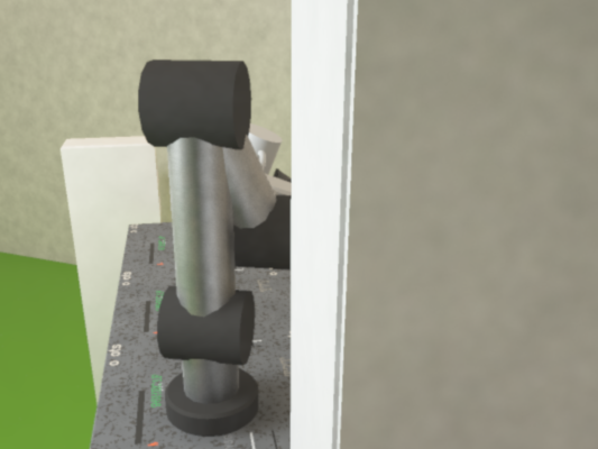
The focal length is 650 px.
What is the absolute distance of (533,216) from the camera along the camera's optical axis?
35.3 centimetres

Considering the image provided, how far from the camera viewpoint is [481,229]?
1.156 ft

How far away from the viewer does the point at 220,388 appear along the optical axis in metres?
0.825

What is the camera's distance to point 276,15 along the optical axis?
8.779 feet

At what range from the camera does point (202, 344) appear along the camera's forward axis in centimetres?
78.4

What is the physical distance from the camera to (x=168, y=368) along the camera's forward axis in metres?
0.969

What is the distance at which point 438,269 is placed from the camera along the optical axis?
358 mm

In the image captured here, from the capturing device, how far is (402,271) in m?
0.356

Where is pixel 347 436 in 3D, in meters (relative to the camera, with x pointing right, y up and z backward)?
(0.030, -0.130, -0.391)

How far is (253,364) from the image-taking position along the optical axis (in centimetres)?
98.3
